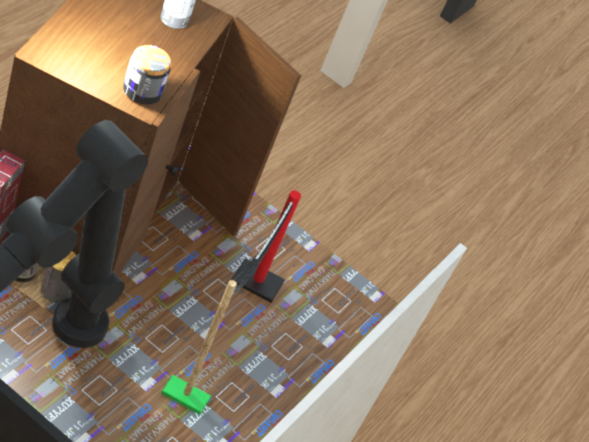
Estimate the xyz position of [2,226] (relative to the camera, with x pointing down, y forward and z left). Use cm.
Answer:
(1.3, 290.7, 65.3)

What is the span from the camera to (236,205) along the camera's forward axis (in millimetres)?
3198

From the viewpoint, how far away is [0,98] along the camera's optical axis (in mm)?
4199

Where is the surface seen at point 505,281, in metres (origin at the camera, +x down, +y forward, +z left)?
(0.201, 4.331, -0.703)

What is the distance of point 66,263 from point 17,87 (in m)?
0.42

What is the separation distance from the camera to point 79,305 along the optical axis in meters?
2.83

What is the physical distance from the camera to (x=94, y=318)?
9.416 feet

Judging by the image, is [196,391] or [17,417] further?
[196,391]

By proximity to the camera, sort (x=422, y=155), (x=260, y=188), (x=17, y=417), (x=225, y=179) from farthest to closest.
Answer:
(x=422, y=155) → (x=260, y=188) → (x=225, y=179) → (x=17, y=417)

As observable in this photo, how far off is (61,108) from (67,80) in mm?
73

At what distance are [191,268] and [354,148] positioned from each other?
4.982 ft

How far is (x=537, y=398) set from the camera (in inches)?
158.43

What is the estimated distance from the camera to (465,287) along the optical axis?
425.4 cm

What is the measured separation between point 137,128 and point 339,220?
1710 mm

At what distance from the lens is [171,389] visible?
287.8 centimetres

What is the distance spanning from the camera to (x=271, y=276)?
3190mm

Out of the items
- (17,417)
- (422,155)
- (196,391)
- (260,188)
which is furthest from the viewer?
(422,155)

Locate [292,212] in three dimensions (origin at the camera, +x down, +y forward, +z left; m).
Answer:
(-0.020, 2.986, 0.005)

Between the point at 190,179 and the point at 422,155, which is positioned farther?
the point at 422,155

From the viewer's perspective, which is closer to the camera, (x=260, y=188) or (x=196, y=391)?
(x=196, y=391)

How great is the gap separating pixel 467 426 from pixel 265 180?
41.86 inches

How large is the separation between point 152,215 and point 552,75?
101.11 inches

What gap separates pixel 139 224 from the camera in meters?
2.99
